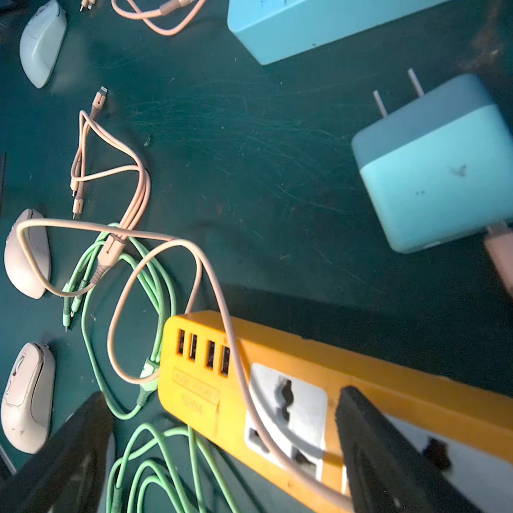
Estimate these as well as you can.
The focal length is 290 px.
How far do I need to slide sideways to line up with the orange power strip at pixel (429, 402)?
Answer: 6.5 centimeters to the right
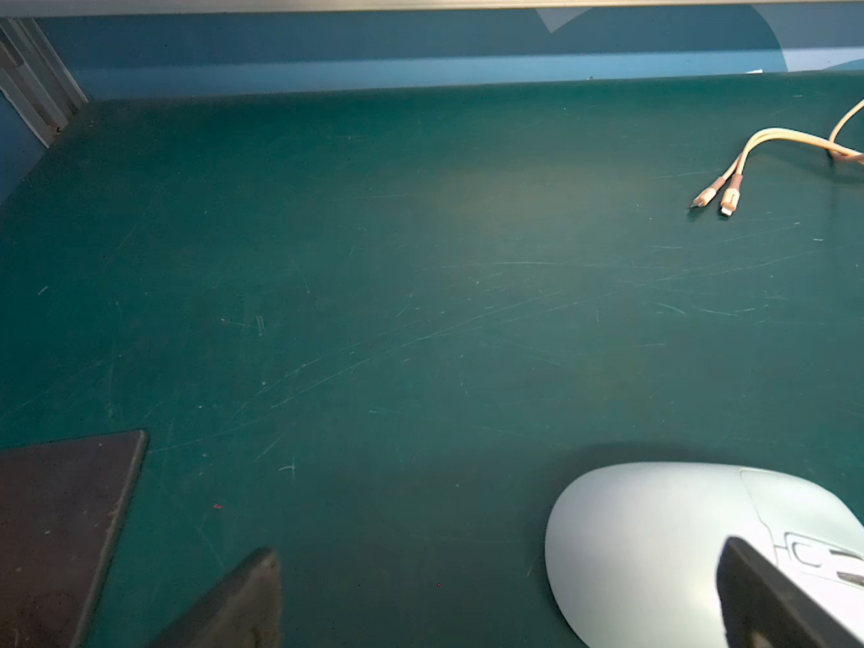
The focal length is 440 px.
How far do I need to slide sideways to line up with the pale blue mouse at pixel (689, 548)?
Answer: 5.9 centimeters to the right
